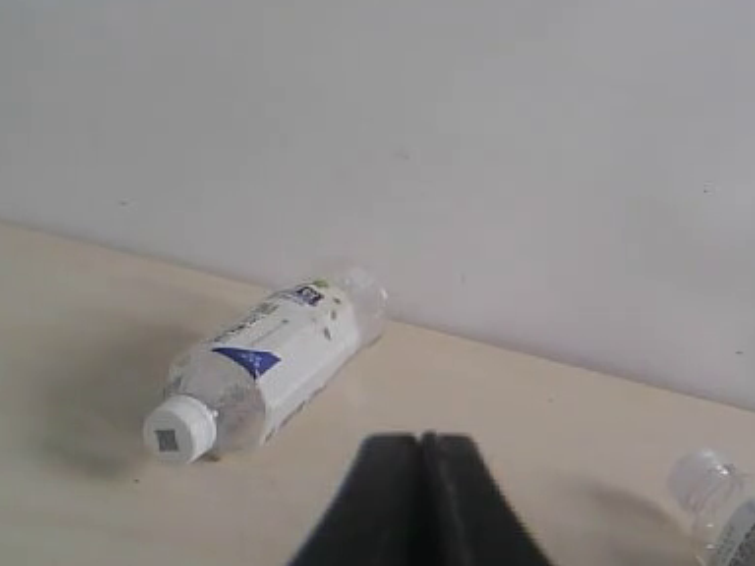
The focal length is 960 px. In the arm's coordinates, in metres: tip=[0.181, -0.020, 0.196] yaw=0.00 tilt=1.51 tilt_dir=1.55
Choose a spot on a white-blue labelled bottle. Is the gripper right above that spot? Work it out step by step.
White-blue labelled bottle: at (270, 366)
Going straight down, the gripper lands: below the image
Error right in the image ≈ -0.013 m
Error up in the image ≈ 0.323 m
Image right, in the arm's axes = (cos(yaw), sin(yaw)) = (cos(0.00), sin(0.00)) = (1.000, 0.000)
Image up, in the arm's axes = (-sin(yaw), cos(yaw)) = (0.000, 1.000)
Move = error right × image right + error up × image up = -0.013 × (1.000, 0.000) + 0.323 × (0.000, 1.000) = (-0.013, 0.323) m
Goal = tip + move = (0.181, -0.020) + (-0.013, 0.323) = (0.168, 0.303) m
Distance to move = √((-0.013)² + 0.323²) = 0.323 m
Lined up (within 0.02 m)? 0.323 ≥ 0.02, so no
